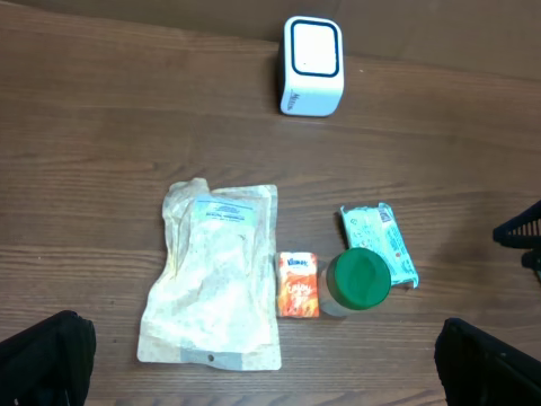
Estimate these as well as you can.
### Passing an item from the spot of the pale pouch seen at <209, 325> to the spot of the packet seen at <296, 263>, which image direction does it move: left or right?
right

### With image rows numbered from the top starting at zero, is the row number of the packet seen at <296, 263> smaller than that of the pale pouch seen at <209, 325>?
yes

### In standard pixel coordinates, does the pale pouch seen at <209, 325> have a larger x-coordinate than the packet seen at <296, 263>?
no

